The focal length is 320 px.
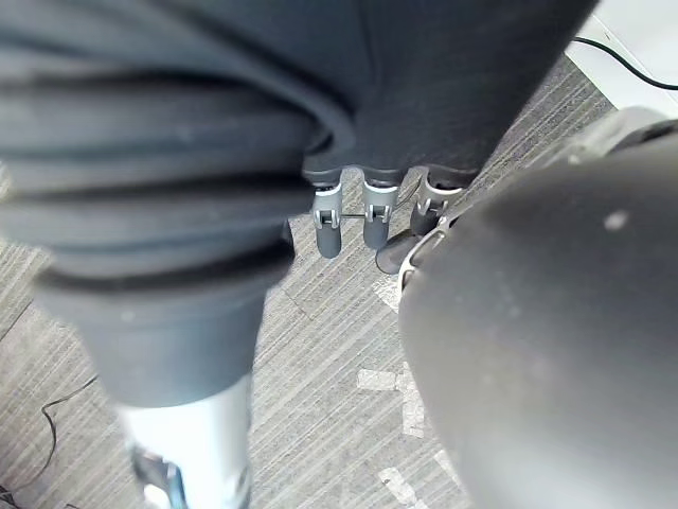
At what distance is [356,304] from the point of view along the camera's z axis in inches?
25.14

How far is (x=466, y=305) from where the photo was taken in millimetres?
97

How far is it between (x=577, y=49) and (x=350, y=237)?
47.4 centimetres

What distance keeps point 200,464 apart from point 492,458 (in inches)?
2.98

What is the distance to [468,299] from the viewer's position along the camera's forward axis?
3.85 inches

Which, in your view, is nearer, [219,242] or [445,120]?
[219,242]

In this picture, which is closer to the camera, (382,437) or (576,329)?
(576,329)

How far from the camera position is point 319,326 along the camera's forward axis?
65.9cm

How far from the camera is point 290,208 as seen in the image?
0.064 meters

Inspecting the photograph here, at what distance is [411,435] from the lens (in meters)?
0.676

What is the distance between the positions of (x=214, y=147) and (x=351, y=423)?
28.95 inches

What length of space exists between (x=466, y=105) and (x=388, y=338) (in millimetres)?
600

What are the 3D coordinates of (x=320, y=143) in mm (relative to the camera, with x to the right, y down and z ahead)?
(-2, -28, 71)

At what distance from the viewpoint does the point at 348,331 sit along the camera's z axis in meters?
0.652

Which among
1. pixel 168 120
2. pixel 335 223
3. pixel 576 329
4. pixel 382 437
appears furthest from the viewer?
pixel 382 437

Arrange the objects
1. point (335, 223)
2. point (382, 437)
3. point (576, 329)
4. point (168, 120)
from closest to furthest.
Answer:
point (168, 120) → point (576, 329) → point (335, 223) → point (382, 437)

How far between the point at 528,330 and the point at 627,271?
0.090 ft

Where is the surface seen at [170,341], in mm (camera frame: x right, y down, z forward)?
(-32, 15, 63)

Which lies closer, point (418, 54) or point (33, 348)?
point (418, 54)

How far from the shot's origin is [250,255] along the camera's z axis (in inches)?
2.52

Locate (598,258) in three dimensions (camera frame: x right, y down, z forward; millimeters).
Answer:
(71, -3, 84)

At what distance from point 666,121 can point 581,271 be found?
0.420 feet

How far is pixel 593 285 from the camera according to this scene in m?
0.081
